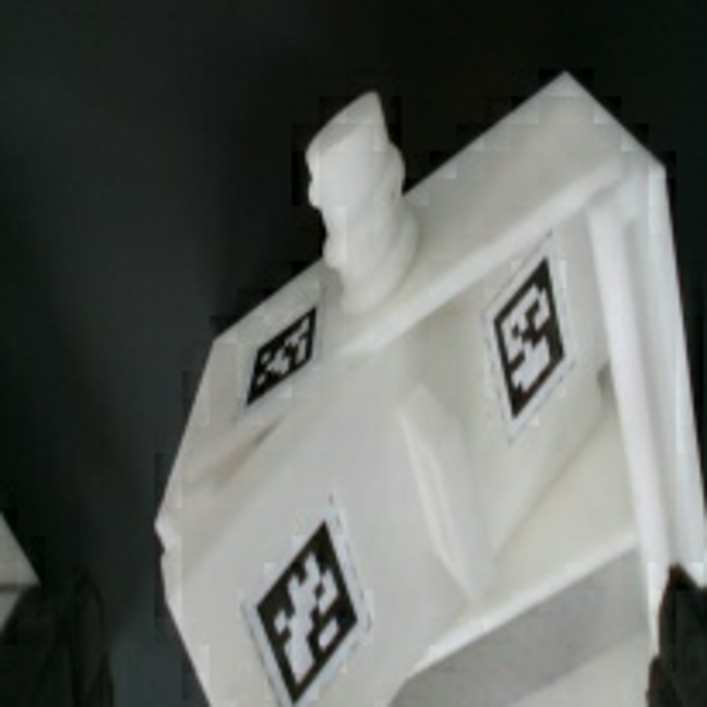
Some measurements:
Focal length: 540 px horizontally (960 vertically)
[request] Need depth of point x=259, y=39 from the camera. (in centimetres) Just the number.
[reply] 16.0
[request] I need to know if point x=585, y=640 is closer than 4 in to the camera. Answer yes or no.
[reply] No
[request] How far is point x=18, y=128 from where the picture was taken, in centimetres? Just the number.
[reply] 16.7
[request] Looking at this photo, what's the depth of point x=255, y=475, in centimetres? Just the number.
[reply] 13.0
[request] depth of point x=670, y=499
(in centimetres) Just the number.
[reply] 13.6
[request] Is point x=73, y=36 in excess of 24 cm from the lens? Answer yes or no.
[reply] No
